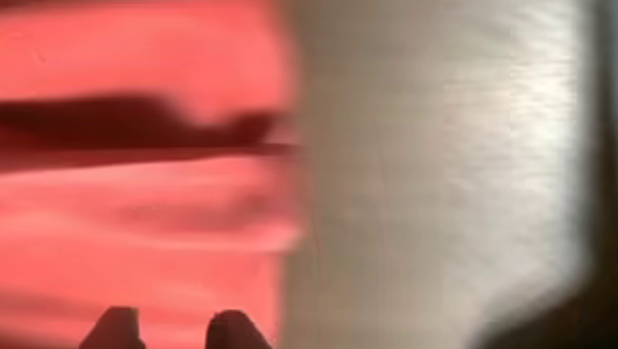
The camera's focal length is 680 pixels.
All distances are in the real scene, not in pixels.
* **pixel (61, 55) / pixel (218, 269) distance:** 99 mm
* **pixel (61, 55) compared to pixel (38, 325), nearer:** pixel (61, 55)
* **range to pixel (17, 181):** 201 mm
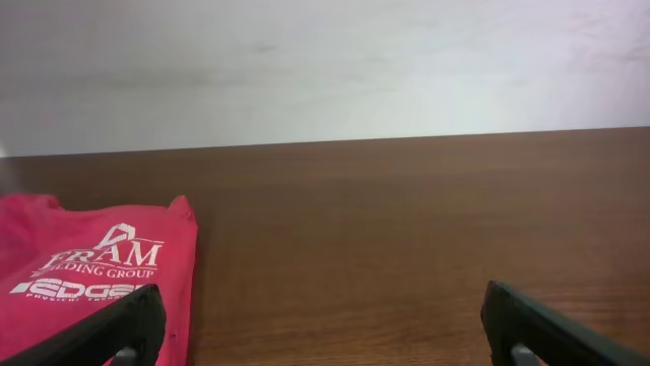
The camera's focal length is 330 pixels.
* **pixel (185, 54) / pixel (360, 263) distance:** 438 mm
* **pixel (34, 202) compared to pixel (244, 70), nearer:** pixel (34, 202)
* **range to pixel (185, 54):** 533 mm
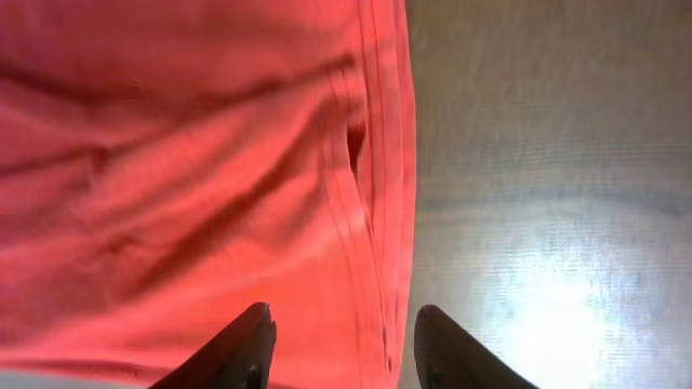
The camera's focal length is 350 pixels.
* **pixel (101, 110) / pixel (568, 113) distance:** 234 mm
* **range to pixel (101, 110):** 184 mm
